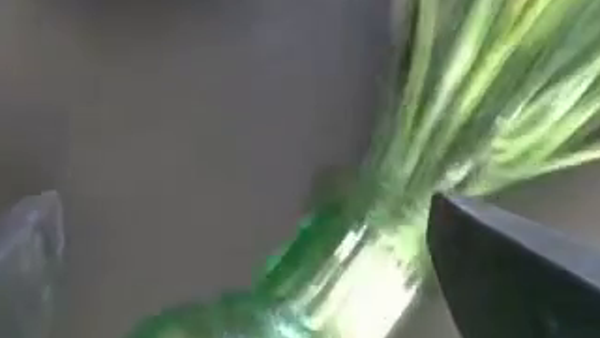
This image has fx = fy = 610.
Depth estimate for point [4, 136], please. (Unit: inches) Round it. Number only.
8
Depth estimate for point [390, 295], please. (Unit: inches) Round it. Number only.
7
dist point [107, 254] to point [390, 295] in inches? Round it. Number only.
4
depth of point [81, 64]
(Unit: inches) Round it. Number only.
9
